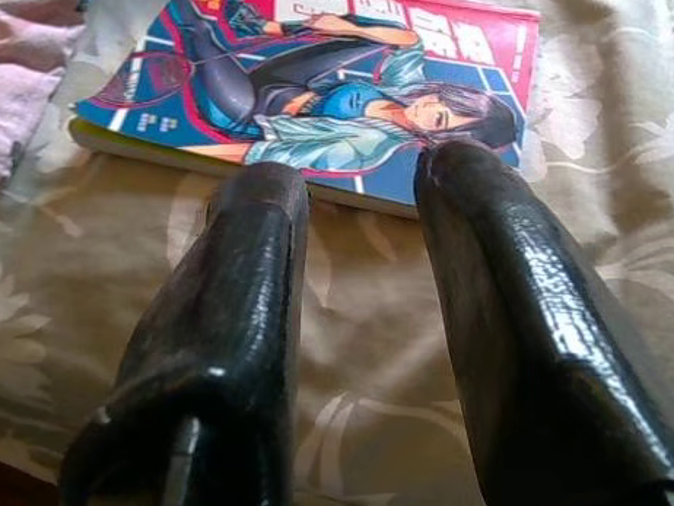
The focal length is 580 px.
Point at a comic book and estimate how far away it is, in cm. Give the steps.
Location: (327, 79)
Edge pixels: (127, 59), (524, 122)
Apparent size = sqrt((524 - 127)^2 + (122 - 59)^2) = 402 px
True size: about 21.1 cm
Depth = focal length * true size / apparent size = 580 * 21.1 / 402 = 30.4 cm
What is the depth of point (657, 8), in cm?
34.9
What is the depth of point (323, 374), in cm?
23.8
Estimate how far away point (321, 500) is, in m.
0.263
